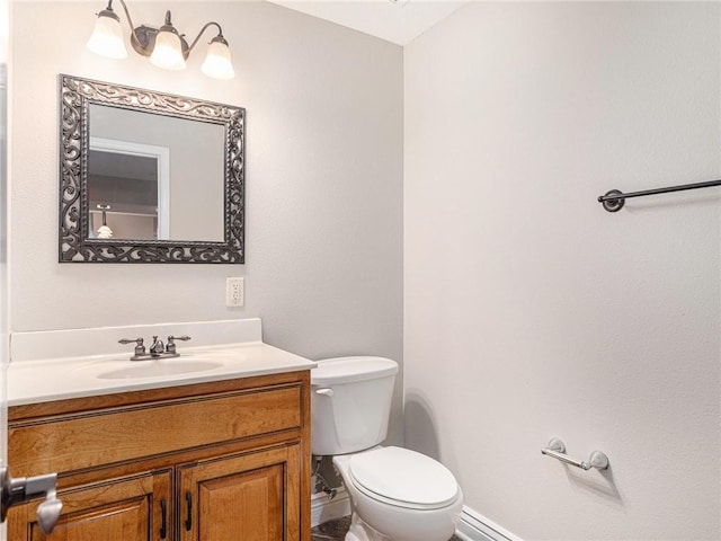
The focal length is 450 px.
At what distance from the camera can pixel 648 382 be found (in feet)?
4.37

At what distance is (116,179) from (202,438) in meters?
0.98

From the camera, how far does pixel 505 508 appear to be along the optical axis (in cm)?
179

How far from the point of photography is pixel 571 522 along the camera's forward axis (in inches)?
60.3

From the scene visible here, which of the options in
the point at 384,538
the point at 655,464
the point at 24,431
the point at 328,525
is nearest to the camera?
the point at 24,431

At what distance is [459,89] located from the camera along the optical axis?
200 centimetres

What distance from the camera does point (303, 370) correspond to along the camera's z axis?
1.46 meters

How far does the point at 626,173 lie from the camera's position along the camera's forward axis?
1392mm

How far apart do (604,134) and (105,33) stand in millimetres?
1665

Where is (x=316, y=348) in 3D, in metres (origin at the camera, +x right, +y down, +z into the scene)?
(-0.20, 0.36, 2.05)

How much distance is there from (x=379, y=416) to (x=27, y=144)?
5.26 ft

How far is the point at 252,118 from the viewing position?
1899 millimetres

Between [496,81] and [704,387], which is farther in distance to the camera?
[496,81]

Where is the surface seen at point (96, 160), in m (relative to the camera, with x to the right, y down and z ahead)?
(-0.94, -0.39, 1.61)

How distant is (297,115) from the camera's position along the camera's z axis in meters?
2.01

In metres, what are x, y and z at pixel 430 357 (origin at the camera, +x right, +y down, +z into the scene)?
(0.34, 0.42, 2.15)

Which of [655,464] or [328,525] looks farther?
[328,525]

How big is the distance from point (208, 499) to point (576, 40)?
1.87 meters

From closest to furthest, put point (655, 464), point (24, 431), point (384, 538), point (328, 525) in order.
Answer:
point (24, 431) → point (655, 464) → point (384, 538) → point (328, 525)

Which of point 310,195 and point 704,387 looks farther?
point 310,195

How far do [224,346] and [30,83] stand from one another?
112cm

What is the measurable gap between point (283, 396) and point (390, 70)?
1.70 m

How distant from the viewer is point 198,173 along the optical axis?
1.80 metres
